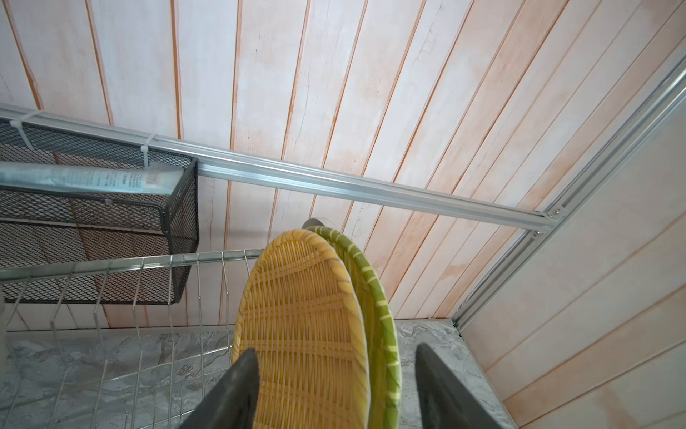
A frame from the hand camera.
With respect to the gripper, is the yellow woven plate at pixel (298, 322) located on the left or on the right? left
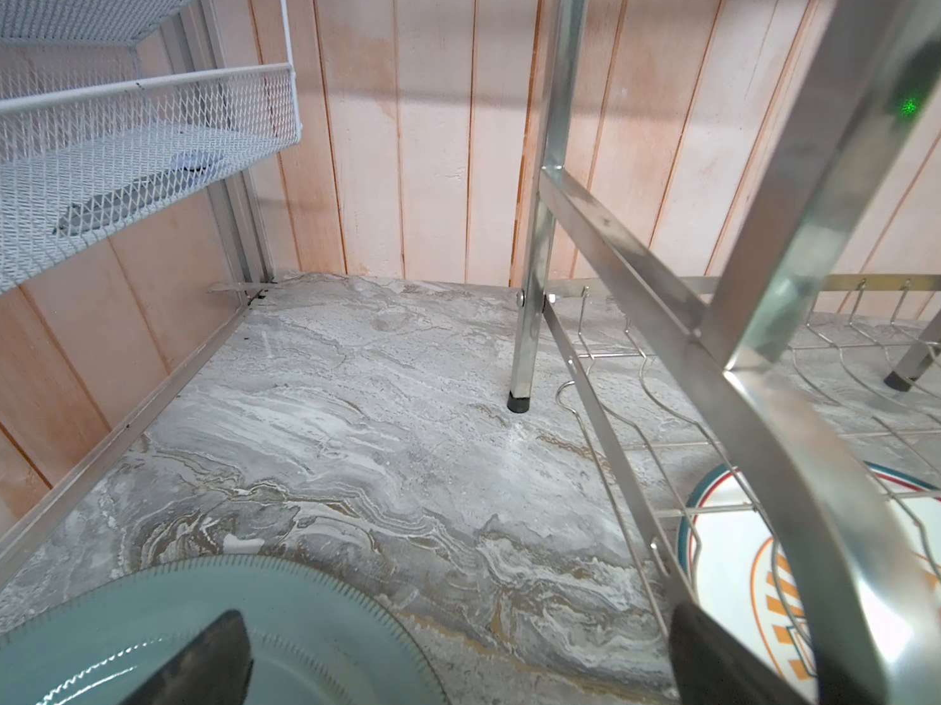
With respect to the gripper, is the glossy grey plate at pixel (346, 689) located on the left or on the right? left
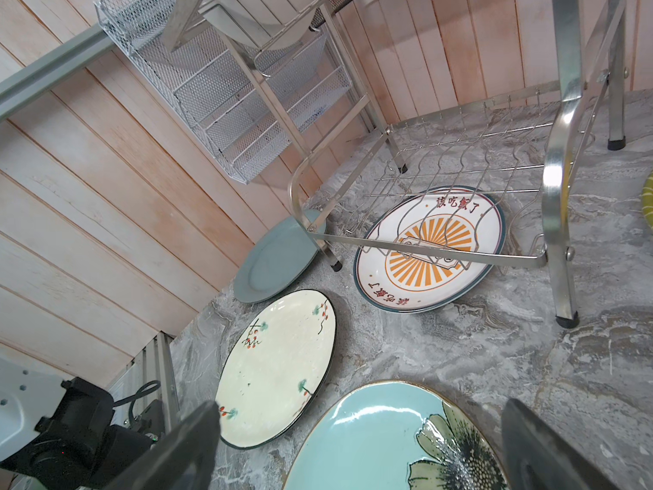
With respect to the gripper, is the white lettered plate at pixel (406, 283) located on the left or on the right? right
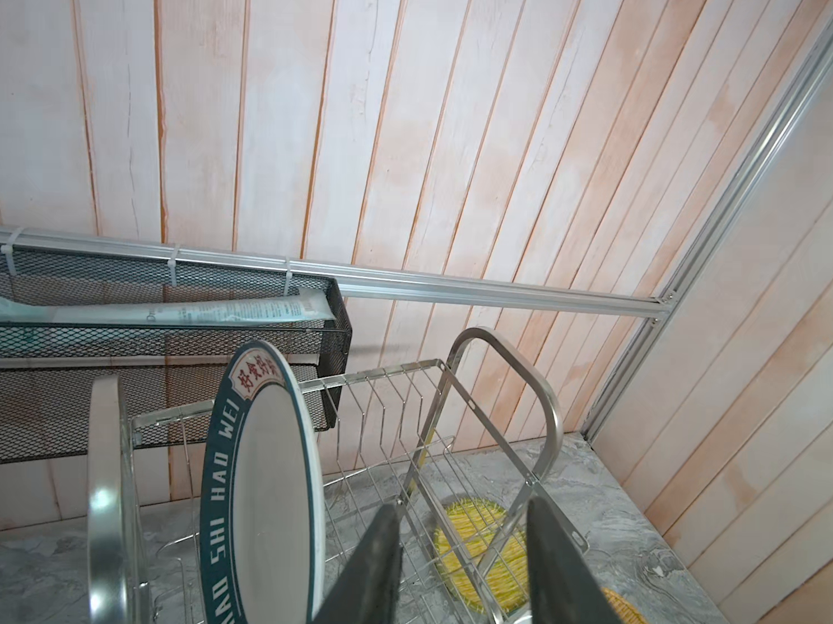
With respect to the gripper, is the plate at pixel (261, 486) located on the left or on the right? left
